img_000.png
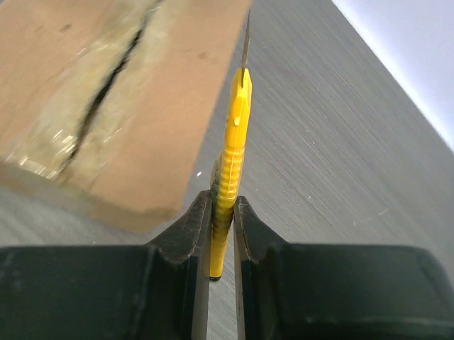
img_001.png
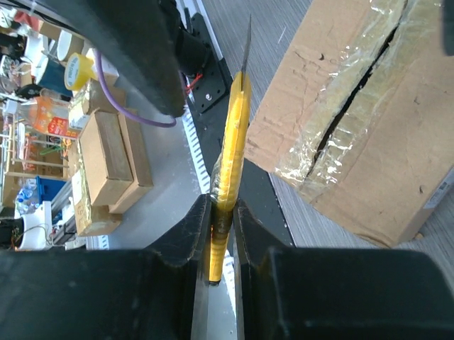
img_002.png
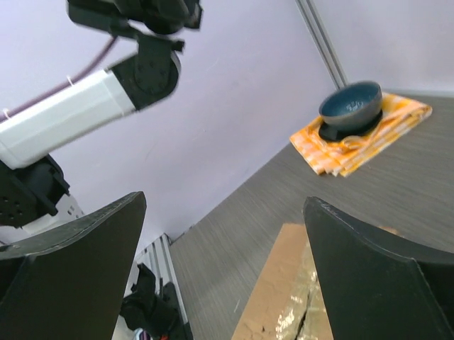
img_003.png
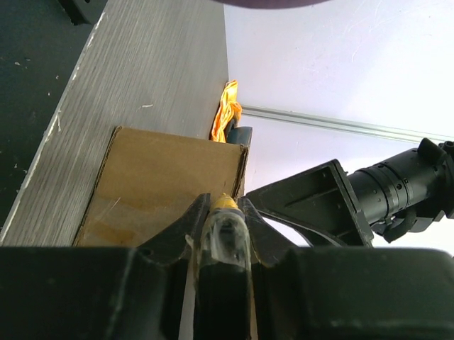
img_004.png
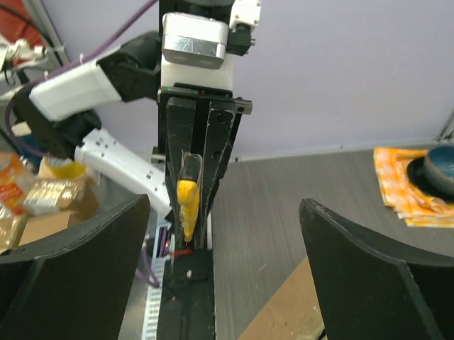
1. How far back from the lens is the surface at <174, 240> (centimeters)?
61.5cm
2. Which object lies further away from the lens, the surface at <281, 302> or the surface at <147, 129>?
the surface at <147, 129>
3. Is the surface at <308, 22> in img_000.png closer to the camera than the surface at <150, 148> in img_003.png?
no
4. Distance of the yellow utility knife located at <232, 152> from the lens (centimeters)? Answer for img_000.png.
11.5cm
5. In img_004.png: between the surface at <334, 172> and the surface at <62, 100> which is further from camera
the surface at <334, 172>
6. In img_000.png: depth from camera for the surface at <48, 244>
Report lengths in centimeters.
24.8cm
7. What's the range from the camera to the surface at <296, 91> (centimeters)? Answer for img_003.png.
79.9cm
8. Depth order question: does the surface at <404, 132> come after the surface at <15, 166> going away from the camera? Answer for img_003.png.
yes
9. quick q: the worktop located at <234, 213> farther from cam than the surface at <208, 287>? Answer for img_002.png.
yes
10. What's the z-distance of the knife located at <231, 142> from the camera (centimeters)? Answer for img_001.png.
11.3cm
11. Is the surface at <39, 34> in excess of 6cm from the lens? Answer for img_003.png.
yes
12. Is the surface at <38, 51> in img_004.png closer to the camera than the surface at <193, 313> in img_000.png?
no
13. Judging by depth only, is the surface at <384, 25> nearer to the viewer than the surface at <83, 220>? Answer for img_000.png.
no
